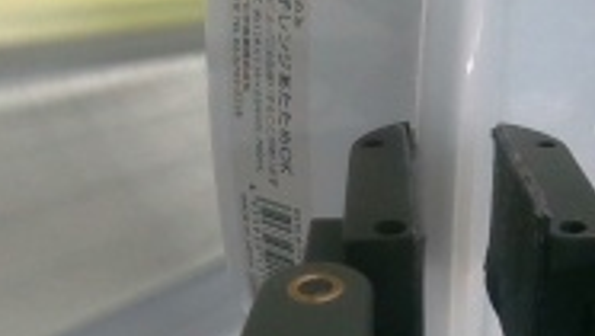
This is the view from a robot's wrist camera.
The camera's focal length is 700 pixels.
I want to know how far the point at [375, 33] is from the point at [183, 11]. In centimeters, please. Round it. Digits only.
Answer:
41
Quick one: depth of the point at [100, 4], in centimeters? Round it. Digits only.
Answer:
48
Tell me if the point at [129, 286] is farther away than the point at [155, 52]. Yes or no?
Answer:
No.
